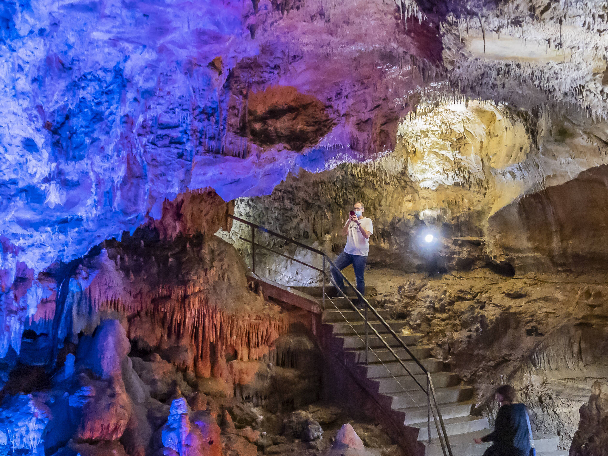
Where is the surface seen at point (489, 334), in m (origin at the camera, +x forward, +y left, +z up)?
(11.67, -2.48, -1.43)

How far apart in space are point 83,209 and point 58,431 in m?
2.24

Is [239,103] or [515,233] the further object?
[515,233]

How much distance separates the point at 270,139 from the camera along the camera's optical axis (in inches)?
347

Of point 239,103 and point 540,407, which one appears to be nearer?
point 239,103

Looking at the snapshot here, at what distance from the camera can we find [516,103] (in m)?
10.3

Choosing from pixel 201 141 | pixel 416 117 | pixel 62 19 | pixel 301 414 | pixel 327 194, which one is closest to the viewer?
pixel 62 19

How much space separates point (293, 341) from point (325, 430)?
1.59m

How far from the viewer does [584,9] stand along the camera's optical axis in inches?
253

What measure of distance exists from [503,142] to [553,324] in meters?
2.55

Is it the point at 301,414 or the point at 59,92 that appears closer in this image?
the point at 59,92

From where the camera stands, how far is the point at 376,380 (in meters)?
10.2

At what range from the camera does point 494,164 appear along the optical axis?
40.6 feet

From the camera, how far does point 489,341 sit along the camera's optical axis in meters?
11.6

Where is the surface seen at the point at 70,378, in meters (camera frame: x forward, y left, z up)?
(8.73, 2.16, -1.43)

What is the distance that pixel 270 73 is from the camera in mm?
8108

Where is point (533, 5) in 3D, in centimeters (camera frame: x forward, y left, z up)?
(638, -167, 163)

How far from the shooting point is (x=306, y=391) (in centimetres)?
1111

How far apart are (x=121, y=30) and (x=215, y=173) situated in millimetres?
2777

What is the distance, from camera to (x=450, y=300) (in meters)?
12.7

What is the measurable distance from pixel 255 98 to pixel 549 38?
281 cm

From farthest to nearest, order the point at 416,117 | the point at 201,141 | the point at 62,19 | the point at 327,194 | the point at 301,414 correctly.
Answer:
1. the point at 327,194
2. the point at 416,117
3. the point at 301,414
4. the point at 201,141
5. the point at 62,19

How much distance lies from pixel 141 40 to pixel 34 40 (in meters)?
0.70
